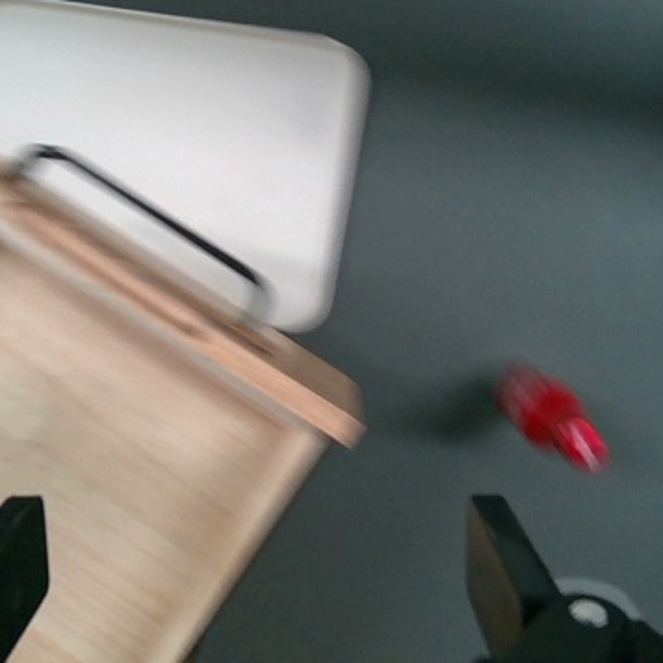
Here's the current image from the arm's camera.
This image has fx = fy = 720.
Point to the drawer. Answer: (26, 409)
